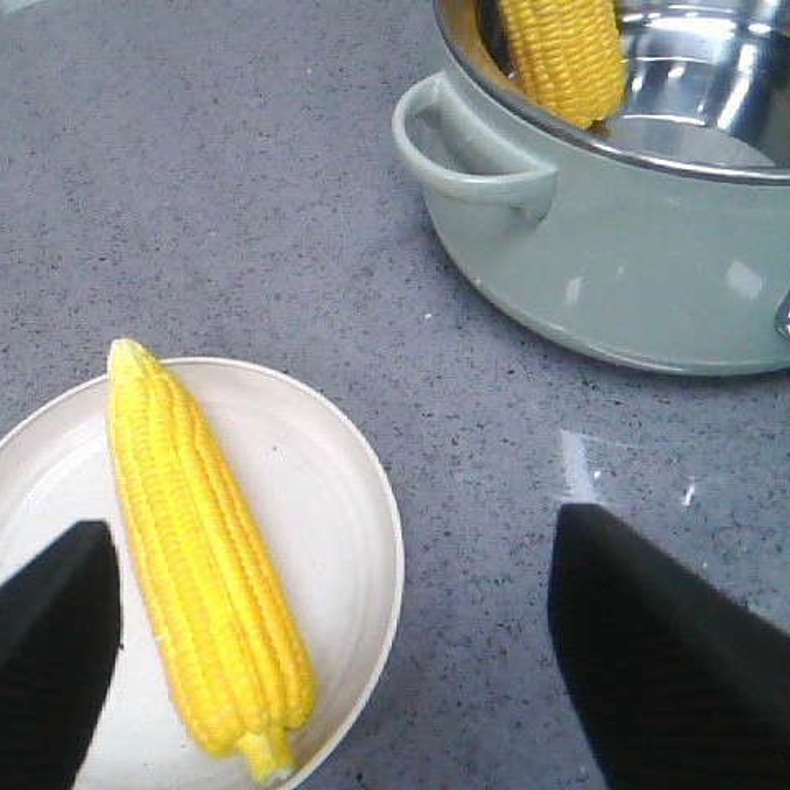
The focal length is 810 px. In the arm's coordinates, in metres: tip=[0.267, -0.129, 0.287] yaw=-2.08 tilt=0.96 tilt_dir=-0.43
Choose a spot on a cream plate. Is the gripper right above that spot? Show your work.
Cream plate: pixel (310, 473)
Where the gripper would land: (389, 758)
Offset right in the image ≈ -0.030 m
Offset up in the image ≈ 0.114 m
Image right, in the arm's axes = (cos(yaw), sin(yaw)) = (cos(-2.08), sin(-2.08)) = (-0.487, -0.873)
Image up, in the arm's axes = (-sin(yaw), cos(yaw)) = (0.873, -0.487)
Move = offset right · image right + offset up · image up = -0.030 · (-0.487, -0.873) + 0.114 · (0.873, -0.487) = (0.114, -0.029) m
Goal = tip + move = (0.267, -0.129) + (0.114, -0.029) = (0.381, -0.158) m
Length of the move = √(0.114² + (-0.029)²) = 0.118 m
Lined up (within 0.02 m)? 0.118 ≥ 0.02, so no
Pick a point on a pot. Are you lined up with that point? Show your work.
Pot: pixel (690, 234)
Where the gripper would land: (389, 758)
Offset right in the image ≈ 0.116 m
Offset up in the image ≈ 0.154 m
Image right, in the arm's axes = (cos(yaw), sin(yaw)) = (cos(-2.08), sin(-2.08)) = (-0.487, -0.873)
Image up, in the arm's axes = (-sin(yaw), cos(yaw)) = (0.873, -0.487)
Move = offset right · image right + offset up · image up = 0.116 · (-0.487, -0.873) + 0.154 · (0.873, -0.487) = (0.078, -0.176) m
Goal = tip + move = (0.267, -0.129) + (0.078, -0.176) = (0.345, -0.305) m
Length of the move = √(0.078² + (-0.176)²) = 0.193 m
Lined up (within 0.02 m)? 0.193 ≥ 0.02, so no
